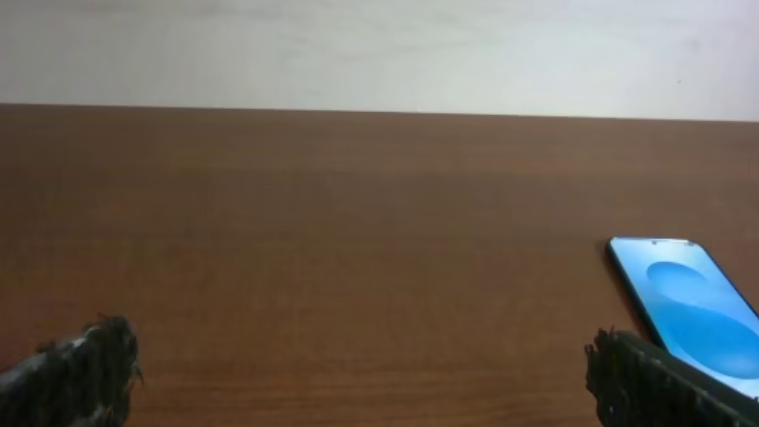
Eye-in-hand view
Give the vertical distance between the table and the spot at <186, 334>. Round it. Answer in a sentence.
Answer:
It's 0.00 meters up.
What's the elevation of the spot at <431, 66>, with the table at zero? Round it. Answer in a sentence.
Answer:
It's 0.06 meters up.
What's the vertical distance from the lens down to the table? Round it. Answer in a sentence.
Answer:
It's 0.25 meters up.
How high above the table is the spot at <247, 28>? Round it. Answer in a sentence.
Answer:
Its height is 0.10 meters.
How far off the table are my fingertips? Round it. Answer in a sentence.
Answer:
The tips are 0.17 meters up.
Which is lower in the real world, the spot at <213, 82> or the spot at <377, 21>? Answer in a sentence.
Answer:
It's the spot at <213, 82>.
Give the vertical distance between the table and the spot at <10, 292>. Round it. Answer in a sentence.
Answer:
Its height is 0.00 meters.
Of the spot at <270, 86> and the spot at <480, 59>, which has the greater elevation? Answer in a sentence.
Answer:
It's the spot at <480, 59>.
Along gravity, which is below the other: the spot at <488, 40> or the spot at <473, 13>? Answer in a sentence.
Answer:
The spot at <488, 40> is lower.
